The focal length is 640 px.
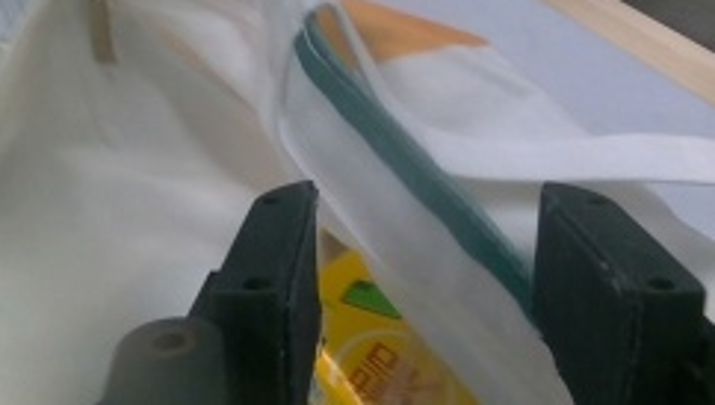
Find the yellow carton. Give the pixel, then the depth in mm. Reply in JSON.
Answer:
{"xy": [388, 397], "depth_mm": 170}

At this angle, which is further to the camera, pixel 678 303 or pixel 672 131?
pixel 672 131

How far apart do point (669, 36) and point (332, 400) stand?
356 mm

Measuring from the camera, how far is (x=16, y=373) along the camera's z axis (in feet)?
0.638

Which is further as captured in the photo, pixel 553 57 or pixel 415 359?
pixel 553 57

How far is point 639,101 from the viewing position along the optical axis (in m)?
0.334

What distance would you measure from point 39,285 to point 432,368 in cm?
12.9

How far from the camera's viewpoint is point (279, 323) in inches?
2.82

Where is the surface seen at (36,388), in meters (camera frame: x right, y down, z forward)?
(-0.095, 0.055, 0.192)

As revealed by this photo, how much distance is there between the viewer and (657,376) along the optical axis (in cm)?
7.0

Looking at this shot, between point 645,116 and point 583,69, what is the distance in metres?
0.047

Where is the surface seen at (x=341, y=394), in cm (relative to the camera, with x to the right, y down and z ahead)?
(-0.4, 5.1, 17.1)

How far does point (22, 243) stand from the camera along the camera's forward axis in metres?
0.212

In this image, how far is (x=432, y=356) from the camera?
0.581 feet

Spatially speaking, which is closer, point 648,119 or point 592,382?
point 592,382

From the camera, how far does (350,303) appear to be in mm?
186

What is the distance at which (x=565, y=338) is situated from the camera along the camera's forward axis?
85mm

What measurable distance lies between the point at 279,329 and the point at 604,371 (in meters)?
0.039
